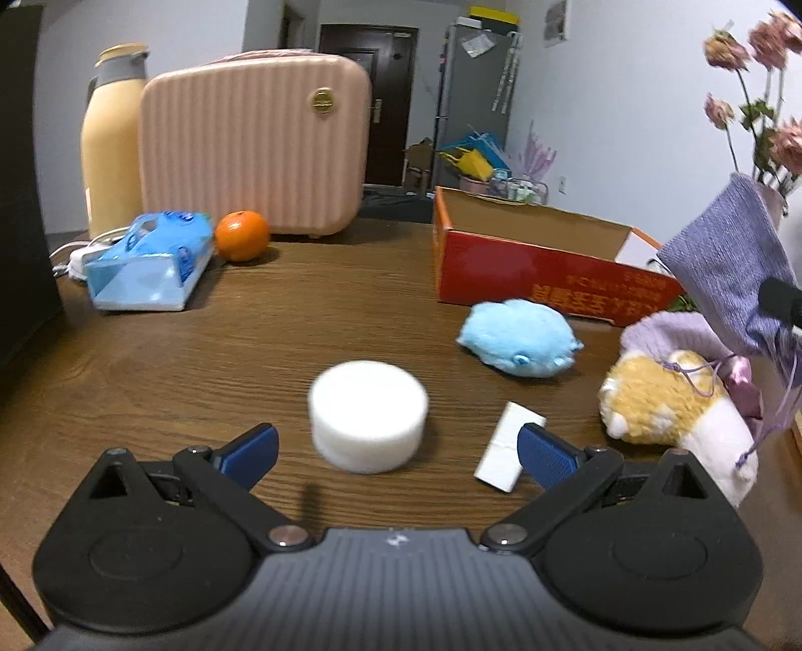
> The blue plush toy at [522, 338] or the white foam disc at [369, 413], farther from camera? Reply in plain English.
I think the blue plush toy.
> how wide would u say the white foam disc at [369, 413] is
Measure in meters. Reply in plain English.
0.057m, roughly.
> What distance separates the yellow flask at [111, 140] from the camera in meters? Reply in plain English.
I'd say 0.353m.
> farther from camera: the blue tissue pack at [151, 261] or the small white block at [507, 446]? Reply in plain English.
My answer is the blue tissue pack.
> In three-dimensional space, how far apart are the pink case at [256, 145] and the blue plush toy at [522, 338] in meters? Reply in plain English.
Best guess: 0.359m.
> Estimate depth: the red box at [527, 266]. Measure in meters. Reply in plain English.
0.317m or so.
